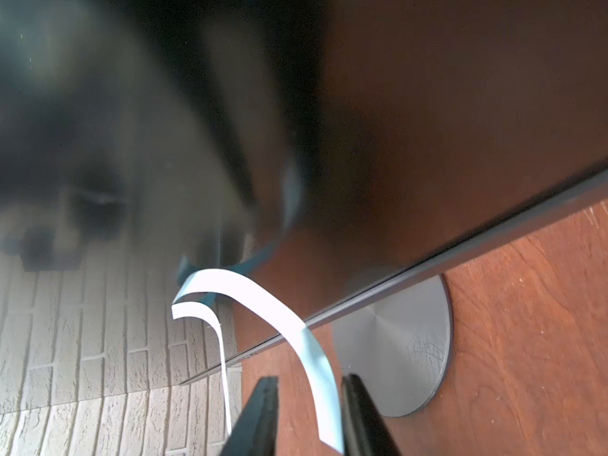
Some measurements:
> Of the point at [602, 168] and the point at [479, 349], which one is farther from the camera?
point at [479, 349]
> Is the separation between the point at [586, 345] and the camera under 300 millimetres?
yes
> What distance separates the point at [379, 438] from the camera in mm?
70
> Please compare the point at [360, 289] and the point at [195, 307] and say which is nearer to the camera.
point at [360, 289]
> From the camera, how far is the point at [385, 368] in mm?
349
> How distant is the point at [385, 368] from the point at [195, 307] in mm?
254
